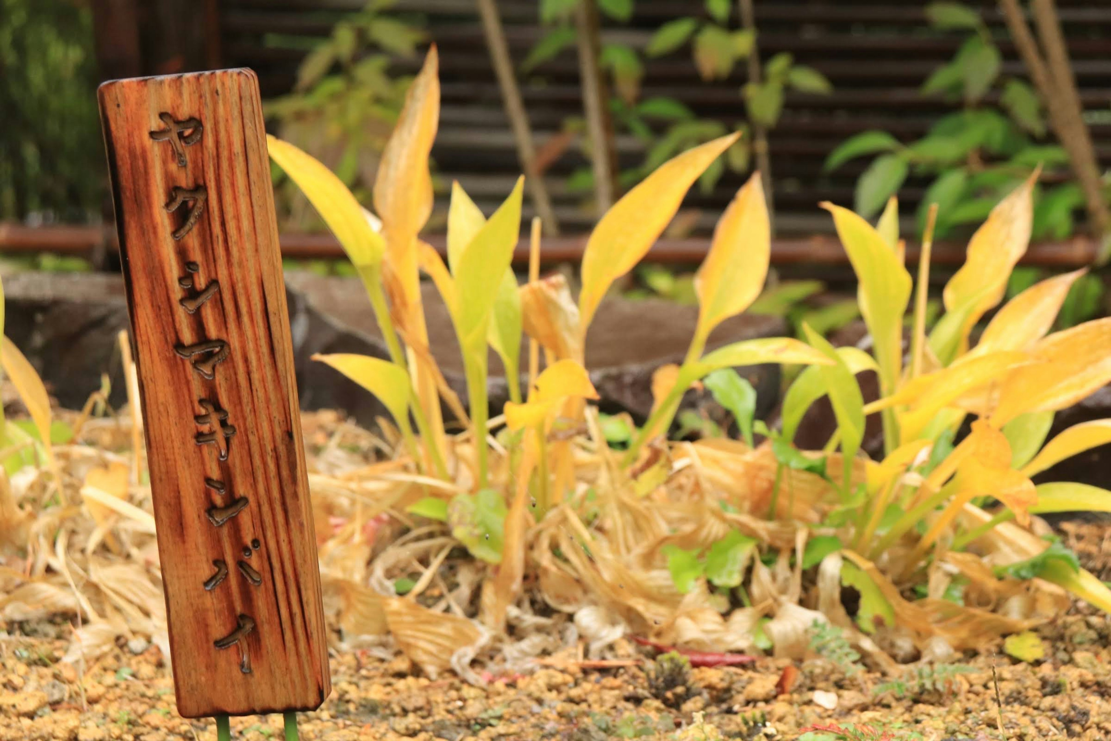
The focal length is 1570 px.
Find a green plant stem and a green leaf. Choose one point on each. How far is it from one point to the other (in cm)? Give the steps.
Green plant stem: pixel (478, 416), depth: about 97.7 cm
Green leaf: pixel (841, 398), depth: about 94.2 cm
Difference across the image: about 22.1 cm
Depth difference = 97.7 - 94.2 = 3.5 cm
Distance = sqrt(difference across the image^2 + depth difference^2) = sqrt(22.1^2 + 3.5^2) = 22.4 cm
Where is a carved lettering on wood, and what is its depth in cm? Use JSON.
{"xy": [215, 390], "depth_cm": 74.4}
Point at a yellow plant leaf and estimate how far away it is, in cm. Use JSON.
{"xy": [410, 166], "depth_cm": 96.1}
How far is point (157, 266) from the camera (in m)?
0.734
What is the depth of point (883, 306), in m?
0.964
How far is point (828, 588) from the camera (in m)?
0.939
